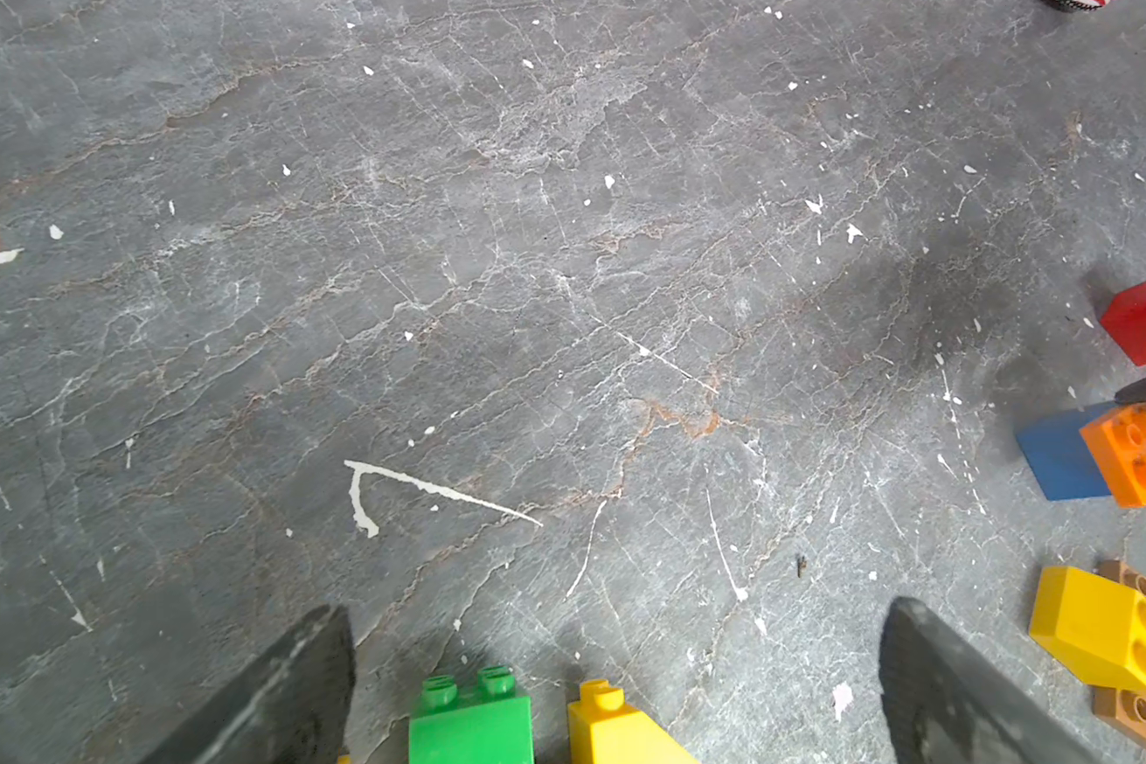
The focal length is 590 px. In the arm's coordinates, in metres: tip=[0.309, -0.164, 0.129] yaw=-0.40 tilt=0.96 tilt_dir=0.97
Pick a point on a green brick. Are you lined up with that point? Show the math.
Green brick: at (469, 725)
Going straight down, the gripper lands at: (518, 635)
Gap right in the image ~ -0.016 m
Gap up in the image ~ -0.020 m
Image right, in the arm's axes = (cos(yaw), sin(yaw)) = (cos(-0.40), sin(-0.40)) = (0.921, -0.389)
Image up, in the arm's axes = (-sin(yaw), cos(yaw)) = (0.389, 0.921)
Move = gap right * image right + gap up * image up = -0.016 * (0.921, -0.389) + (-0.020) * (0.389, 0.921) = (-0.023, -0.012) m
Goal = tip + move = (0.309, -0.164) + (-0.023, -0.012) = (0.286, -0.176) m
Length of the move = sqrt((-0.023)**2 + (-0.012)**2) = 0.026 m
Lined up (within 0.02 m)? 0.026 >= 0.02, so no
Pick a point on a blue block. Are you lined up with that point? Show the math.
Blue block: at (1052, 446)
Going straight down, the gripper lands at: (518, 635)
Gap right in the image ~ 0.236 m
Gap up in the image ~ 0.071 m
Image right, in the arm's axes = (cos(yaw), sin(yaw)) = (cos(-0.40), sin(-0.40)) = (0.921, -0.389)
Image up, in the arm's axes = (-sin(yaw), cos(yaw)) = (0.389, 0.921)
Move = gap right * image right + gap up * image up = 0.236 * (0.921, -0.389) + 0.071 * (0.389, 0.921) = (0.245, -0.026) m
Goal = tip + move = (0.309, -0.164) + (0.245, -0.026) = (0.554, -0.190) m
Length of the move = sqrt(0.245**2 + (-0.026)**2) = 0.246 m
Lined up (within 0.02 m)? 0.246 >= 0.02, so no
